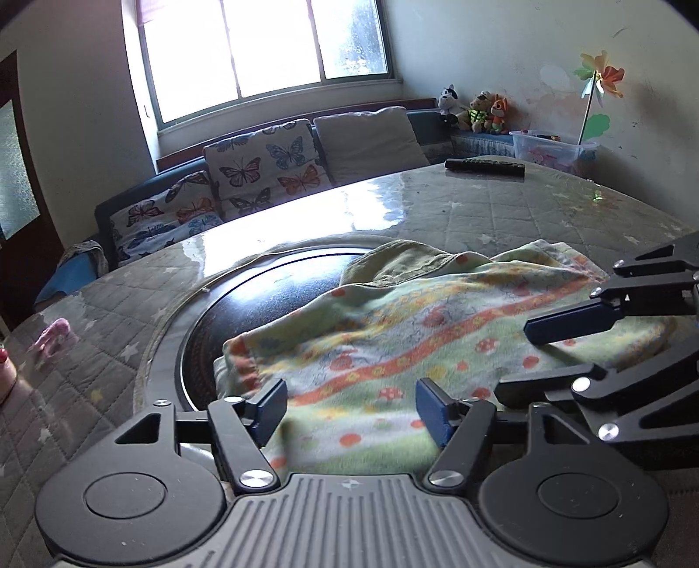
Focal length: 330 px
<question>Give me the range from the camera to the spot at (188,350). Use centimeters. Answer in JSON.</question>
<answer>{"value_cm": 26.0}</answer>
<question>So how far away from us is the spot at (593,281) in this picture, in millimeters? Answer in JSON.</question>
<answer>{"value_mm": 211}</answer>
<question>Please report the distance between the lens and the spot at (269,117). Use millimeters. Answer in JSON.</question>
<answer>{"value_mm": 2144}</answer>
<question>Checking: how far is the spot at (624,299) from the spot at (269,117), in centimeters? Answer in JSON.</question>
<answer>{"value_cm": 261.2}</answer>
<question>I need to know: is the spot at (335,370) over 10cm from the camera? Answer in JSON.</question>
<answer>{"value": true}</answer>
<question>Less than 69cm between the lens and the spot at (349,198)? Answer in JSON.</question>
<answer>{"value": true}</answer>
